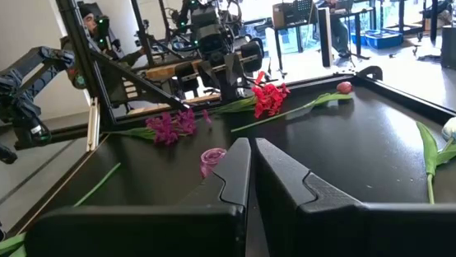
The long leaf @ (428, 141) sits 39.1 centimeters from the camera.
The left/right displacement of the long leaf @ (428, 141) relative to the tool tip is 28.0 centimeters to the right.
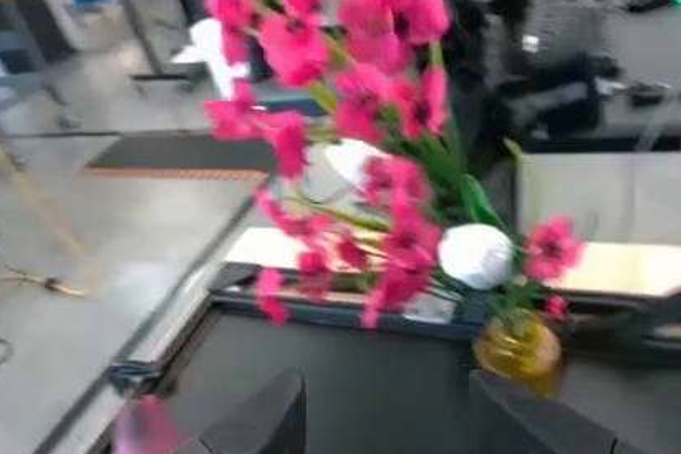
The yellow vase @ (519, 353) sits 48.3 centimeters from the camera.
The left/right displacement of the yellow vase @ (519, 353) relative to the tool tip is 14.9 centimeters to the right.
